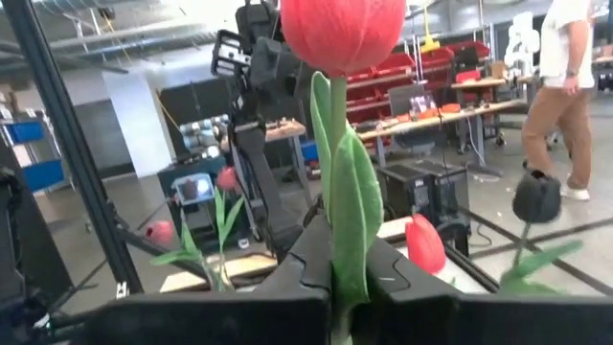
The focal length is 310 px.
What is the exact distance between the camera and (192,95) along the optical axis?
4653 mm

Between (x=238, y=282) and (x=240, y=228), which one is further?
(x=240, y=228)

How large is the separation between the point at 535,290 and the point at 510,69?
3695mm

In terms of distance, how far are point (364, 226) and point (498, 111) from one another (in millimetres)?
3788

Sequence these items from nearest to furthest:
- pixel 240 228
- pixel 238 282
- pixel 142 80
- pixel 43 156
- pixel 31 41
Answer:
pixel 31 41, pixel 238 282, pixel 240 228, pixel 43 156, pixel 142 80

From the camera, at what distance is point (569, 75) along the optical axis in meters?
2.17

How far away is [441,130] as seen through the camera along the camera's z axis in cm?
360.0

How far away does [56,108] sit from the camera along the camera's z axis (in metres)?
0.59

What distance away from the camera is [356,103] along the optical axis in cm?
440.7

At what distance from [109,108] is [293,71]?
225.58 inches

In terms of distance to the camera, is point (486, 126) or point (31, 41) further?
point (486, 126)

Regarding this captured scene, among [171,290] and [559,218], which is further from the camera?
[559,218]

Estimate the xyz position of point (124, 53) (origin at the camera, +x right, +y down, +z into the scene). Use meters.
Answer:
(-2.870, -1.905, 4.812)

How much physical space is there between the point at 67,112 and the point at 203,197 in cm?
219.0

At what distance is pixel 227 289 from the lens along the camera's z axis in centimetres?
65.2

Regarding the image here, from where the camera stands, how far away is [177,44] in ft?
16.40

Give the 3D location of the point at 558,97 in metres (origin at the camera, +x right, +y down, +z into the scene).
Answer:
(1.873, -0.579, 2.288)

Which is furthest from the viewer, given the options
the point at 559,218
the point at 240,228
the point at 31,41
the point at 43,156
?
the point at 43,156

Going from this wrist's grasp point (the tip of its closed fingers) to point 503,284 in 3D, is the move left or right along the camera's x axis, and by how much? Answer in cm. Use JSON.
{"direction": "right", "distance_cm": 19.3}

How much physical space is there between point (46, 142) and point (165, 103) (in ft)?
5.13

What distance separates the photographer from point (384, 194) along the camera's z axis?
104.04 inches

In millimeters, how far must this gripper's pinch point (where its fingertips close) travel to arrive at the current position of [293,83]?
331

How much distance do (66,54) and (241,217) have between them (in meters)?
4.00

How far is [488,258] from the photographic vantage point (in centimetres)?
203.7

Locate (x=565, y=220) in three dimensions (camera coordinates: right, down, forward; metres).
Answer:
(1.909, 0.341, 2.272)

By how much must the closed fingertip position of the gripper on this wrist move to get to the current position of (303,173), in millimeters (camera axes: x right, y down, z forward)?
(-60, -27, 3048)

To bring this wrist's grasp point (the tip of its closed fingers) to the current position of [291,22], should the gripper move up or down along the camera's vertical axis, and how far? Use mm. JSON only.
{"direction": "up", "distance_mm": 57}
